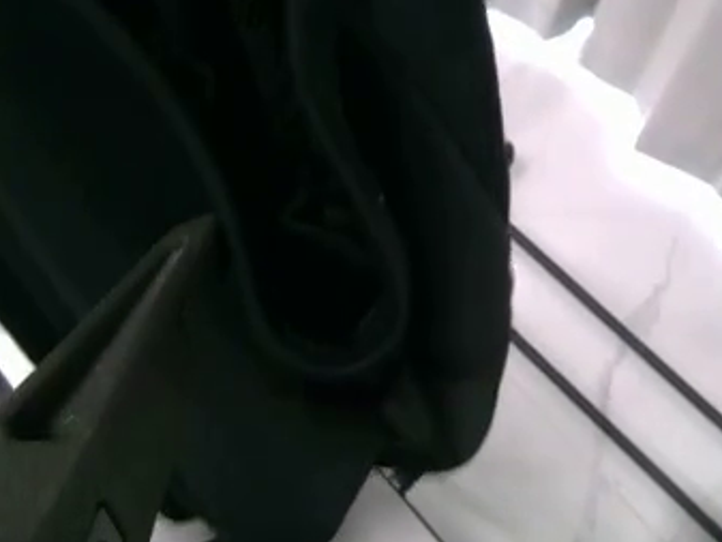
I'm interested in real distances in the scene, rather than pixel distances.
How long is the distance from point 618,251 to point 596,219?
69 mm

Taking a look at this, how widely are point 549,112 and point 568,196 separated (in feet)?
0.61

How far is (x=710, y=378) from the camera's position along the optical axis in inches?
43.45

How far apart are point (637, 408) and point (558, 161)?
46.6 cm

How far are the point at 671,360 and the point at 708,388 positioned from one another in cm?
7.3

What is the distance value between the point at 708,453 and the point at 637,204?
0.44 meters

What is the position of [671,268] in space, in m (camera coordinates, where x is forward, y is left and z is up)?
(1.186, -0.557, 0.004)

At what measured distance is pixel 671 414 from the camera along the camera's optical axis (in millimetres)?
1083

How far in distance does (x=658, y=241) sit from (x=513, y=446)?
45.4 cm

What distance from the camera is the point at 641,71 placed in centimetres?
104.0

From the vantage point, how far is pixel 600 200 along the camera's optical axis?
1.22 meters

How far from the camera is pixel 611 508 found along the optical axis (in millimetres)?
1029

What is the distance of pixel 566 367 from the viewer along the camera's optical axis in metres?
1.12

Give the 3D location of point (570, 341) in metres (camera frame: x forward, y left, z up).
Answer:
(1.143, -0.356, -0.119)

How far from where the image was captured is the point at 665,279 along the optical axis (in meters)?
1.18

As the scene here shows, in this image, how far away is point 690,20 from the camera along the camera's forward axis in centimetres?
91.2

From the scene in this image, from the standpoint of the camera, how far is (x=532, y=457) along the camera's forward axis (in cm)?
106.6

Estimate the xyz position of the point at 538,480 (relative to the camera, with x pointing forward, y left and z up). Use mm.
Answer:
(1052, -276, -323)
